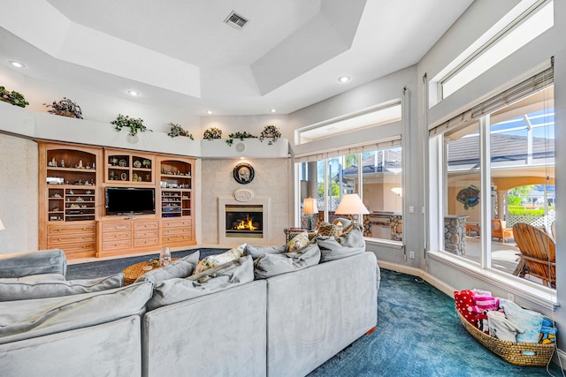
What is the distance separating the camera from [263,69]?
439cm

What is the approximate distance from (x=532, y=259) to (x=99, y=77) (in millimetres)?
6332

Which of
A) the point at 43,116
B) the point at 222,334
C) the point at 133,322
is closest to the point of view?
the point at 133,322

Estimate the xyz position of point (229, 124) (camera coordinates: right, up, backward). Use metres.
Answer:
(-1.38, 1.64, -6.23)

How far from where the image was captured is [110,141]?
486 centimetres

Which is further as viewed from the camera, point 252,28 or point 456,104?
point 252,28

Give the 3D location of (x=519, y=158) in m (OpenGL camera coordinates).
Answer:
(2.34, 0.30, -2.39)

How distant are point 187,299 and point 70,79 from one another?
5207 millimetres

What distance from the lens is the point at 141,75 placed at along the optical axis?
14.0ft

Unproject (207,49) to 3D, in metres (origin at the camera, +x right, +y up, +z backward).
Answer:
(-1.26, 2.31, -4.03)

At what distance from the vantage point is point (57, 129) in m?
4.36

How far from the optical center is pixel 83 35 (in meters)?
3.63

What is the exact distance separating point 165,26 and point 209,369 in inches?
166

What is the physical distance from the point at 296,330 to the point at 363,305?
0.78 metres

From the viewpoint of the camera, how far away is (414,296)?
2.96 metres

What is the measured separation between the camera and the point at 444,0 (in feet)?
8.42

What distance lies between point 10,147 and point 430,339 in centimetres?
640

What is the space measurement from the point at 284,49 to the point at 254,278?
145 inches

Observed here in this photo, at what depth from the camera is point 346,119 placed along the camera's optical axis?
491cm

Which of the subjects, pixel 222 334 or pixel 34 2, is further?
pixel 34 2

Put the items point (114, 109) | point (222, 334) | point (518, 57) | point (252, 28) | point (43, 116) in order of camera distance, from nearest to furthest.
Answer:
point (222, 334)
point (518, 57)
point (252, 28)
point (43, 116)
point (114, 109)

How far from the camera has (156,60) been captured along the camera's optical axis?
4258 mm
